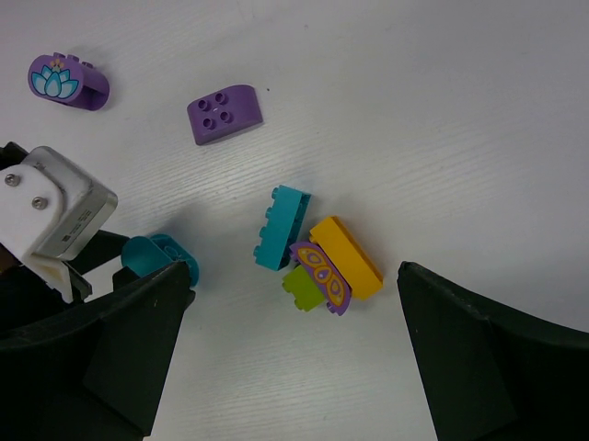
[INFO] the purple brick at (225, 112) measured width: 35 mm
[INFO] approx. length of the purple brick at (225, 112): 59 mm
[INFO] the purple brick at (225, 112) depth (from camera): 291 mm
